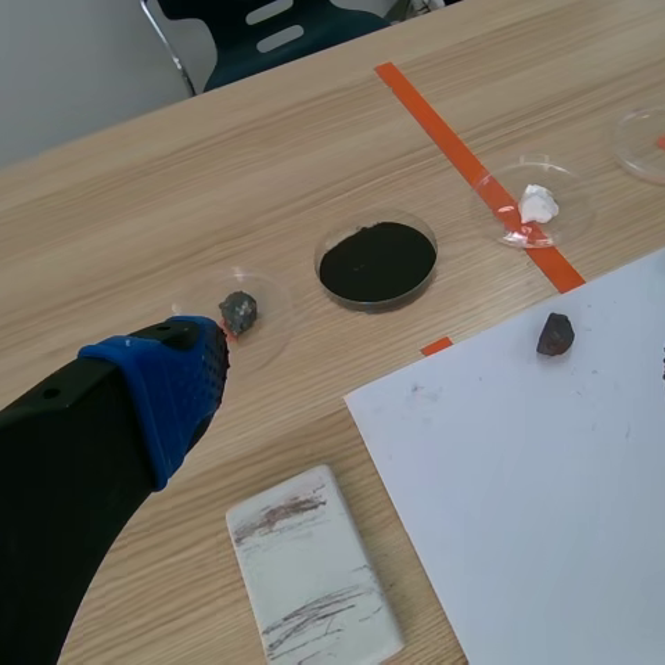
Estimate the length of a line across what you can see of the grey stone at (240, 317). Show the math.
Physical size ≈ 2.9 cm
Opposite edges: (234, 291), (245, 333)
Size in pixels = sqrt((245 - 234)^2 + (333 - 291)^2) = 43 px
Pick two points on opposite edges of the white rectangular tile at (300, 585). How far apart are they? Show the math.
Physical size ≈ 6.1 cm
Opposite edges: (250, 607), (366, 557)
Size in pixels = sqrt((366 - 250)^2 + (607 - 557)^2) = 126 px
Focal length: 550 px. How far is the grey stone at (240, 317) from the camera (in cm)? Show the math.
Distance from the camera = focal length * physical size / size in pixels = 550 * 2.9 / 43 = 37.1 cm
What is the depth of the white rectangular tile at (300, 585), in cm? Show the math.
Distance from the camera = focal length * physical size / size in pixels = 550 * 6.1 / 126 = 26.6 cm
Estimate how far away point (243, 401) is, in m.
0.35
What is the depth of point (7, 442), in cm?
6.2
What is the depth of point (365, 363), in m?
0.35
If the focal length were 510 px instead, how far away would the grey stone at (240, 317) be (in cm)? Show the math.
Distance from the camera = focal length * physical size / size in pixels = 510 * 2.9 / 43 = 34.4 cm
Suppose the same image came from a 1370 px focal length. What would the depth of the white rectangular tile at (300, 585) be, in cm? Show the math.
Distance from the camera = focal length * physical size / size in pixels = 1370 * 6.1 / 126 = 66.3 cm
